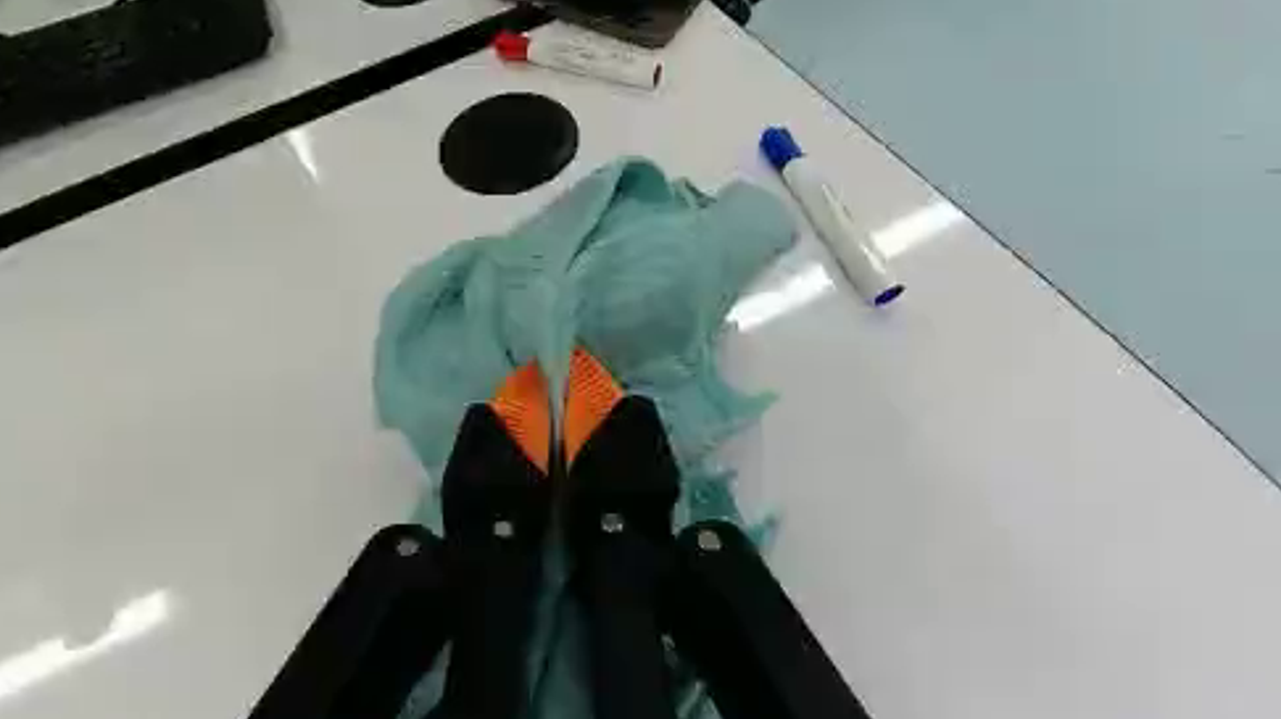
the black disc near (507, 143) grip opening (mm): 88
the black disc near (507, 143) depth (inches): 15.8
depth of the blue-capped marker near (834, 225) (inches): 13.1
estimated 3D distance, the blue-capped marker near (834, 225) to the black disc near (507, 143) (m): 0.200
